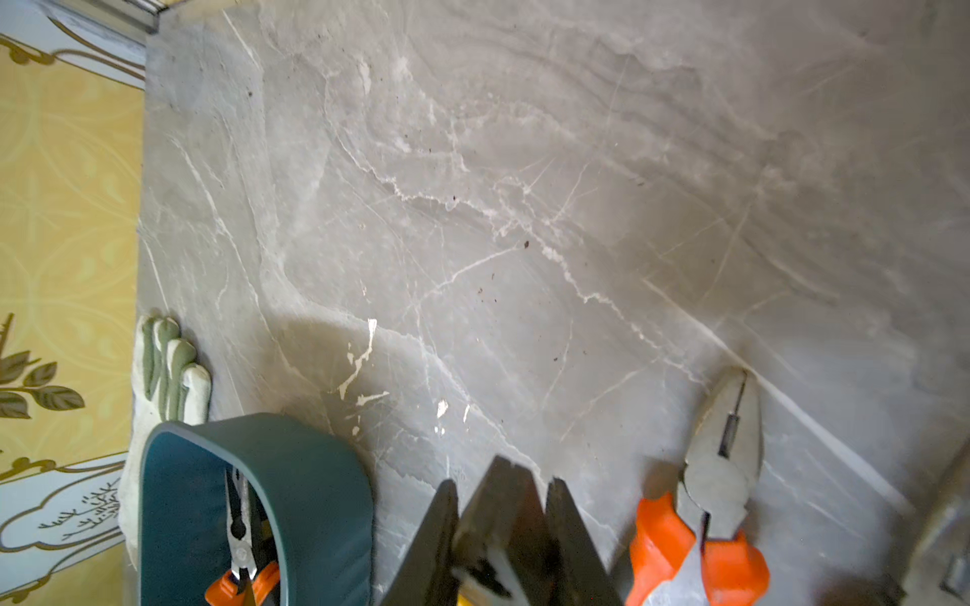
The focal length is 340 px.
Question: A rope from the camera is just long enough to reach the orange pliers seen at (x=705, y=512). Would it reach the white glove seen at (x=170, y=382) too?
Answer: no

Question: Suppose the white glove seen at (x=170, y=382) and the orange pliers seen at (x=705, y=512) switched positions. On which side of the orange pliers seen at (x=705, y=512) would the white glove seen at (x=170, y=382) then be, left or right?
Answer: right

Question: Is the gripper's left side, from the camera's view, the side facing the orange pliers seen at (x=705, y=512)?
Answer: no

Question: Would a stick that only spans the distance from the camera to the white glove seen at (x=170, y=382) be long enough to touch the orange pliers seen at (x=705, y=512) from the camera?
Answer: yes

